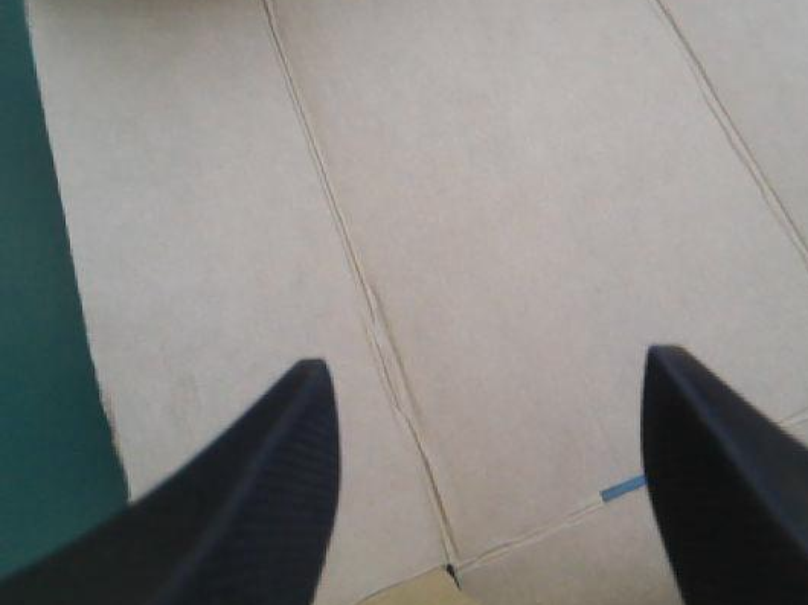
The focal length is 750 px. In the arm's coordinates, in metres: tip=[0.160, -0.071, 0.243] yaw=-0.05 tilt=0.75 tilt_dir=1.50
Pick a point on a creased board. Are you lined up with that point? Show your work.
Creased board: pixel (534, 156)
Going straight down, the gripper lands at: (481, 470)
Offset right in the image ~ 0.026 m
Offset up in the image ~ 0.131 m
Image right, in the arm's axes = (cos(yaw), sin(yaw)) = (cos(-0.05), sin(-0.05)) = (0.999, -0.050)
Image up, in the arm's axes = (-sin(yaw), cos(yaw)) = (0.050, 0.999)
Move = offset right * image right + offset up * image up = 0.026 * (0.999, -0.050) + 0.131 * (0.050, 0.999) = (0.033, 0.130) m
Goal = tip + move = (0.160, -0.071) + (0.033, 0.130) = (0.193, 0.059) m
Length of the move = sqrt(0.033**2 + 0.130**2) = 0.134 m
Lined up (within 0.02 m)? 0.134 >= 0.02, so no
